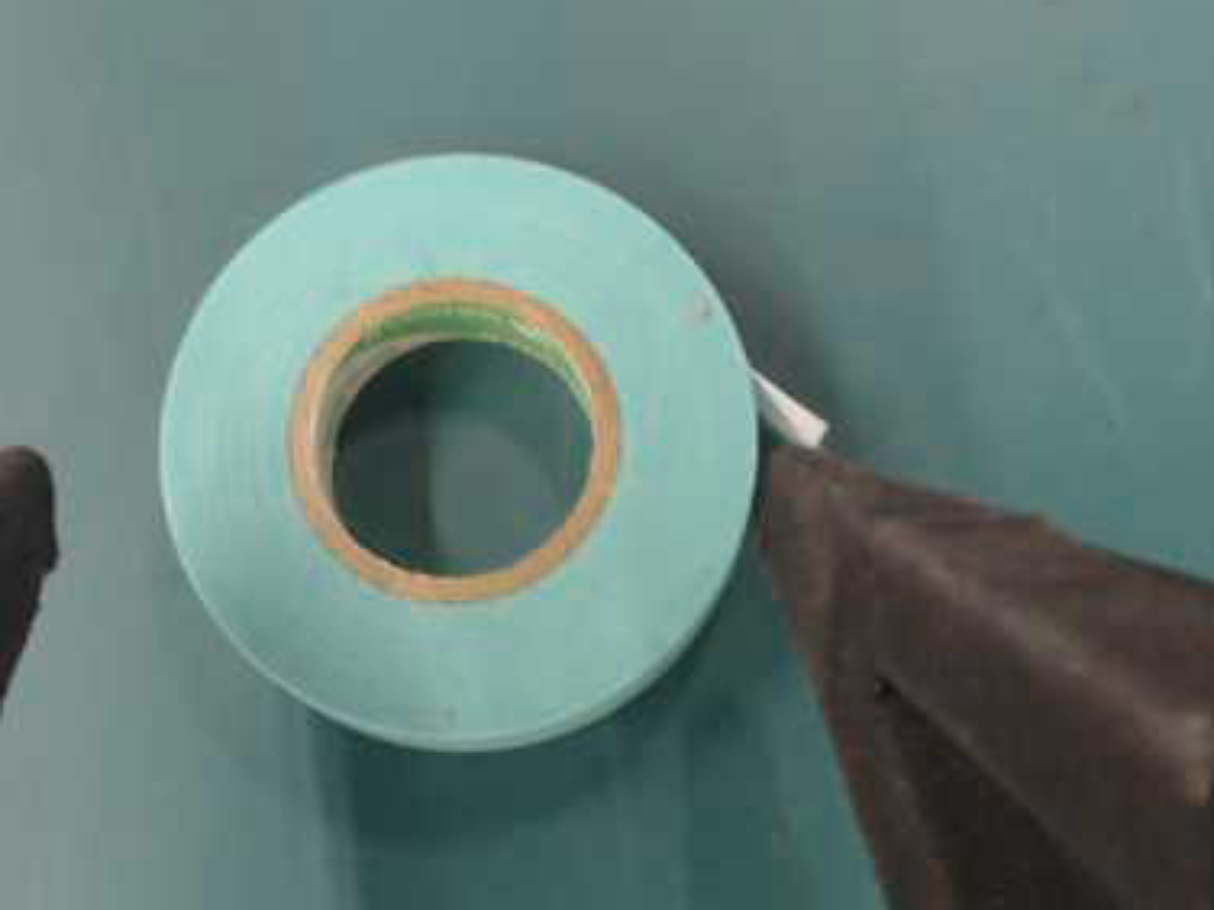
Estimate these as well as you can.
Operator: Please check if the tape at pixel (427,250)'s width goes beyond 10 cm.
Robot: No
